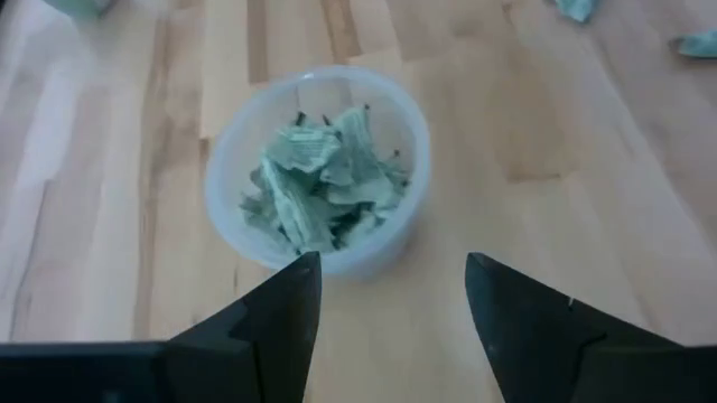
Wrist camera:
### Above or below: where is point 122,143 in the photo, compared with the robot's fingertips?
In the photo, point 122,143 is above the robot's fingertips.

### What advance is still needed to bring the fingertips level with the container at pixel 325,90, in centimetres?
About 10.7 cm, forward only.

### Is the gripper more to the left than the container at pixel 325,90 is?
No.

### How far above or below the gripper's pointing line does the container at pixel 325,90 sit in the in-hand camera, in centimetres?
A correction of 4.7 cm up.

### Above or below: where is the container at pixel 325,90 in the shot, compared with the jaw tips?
The container at pixel 325,90 appears above the jaw tips in the shot.

